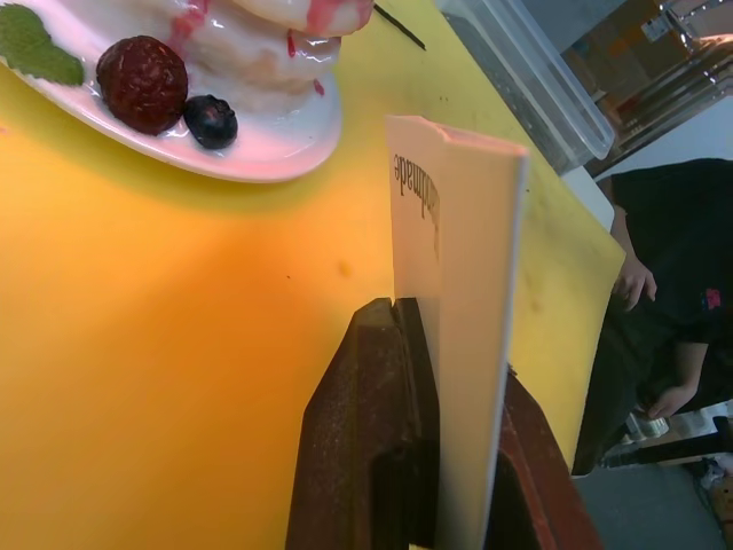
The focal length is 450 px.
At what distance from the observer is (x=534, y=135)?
1.361 feet

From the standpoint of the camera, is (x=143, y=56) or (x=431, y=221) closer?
(x=431, y=221)

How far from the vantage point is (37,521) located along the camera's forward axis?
7.2 cm

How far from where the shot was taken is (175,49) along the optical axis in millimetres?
115

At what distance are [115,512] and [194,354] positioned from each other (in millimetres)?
33

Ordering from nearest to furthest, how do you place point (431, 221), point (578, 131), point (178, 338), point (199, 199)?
point (431, 221)
point (178, 338)
point (199, 199)
point (578, 131)

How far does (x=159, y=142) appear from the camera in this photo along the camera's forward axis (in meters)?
0.110

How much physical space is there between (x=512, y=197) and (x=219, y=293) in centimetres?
8.5

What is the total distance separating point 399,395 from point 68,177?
0.092 meters

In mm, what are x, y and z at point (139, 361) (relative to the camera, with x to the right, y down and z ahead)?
(-48, 18, 94)

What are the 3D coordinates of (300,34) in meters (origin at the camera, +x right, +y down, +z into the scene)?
(-0.018, -0.064, 0.119)

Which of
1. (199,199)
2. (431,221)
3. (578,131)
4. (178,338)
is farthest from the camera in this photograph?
(578,131)

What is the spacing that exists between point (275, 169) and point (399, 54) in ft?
0.584

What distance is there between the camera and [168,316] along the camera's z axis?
0.101 meters

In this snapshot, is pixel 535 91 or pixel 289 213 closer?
pixel 289 213

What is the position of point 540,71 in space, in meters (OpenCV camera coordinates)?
(0.154, -0.183, 0.402)

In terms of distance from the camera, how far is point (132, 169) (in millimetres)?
115

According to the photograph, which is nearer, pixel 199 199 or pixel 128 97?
pixel 128 97

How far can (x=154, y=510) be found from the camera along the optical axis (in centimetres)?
8.3

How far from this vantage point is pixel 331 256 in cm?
14.5

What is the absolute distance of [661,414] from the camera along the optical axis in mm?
1065

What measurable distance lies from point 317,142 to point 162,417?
0.097m

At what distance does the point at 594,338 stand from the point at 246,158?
24.1cm
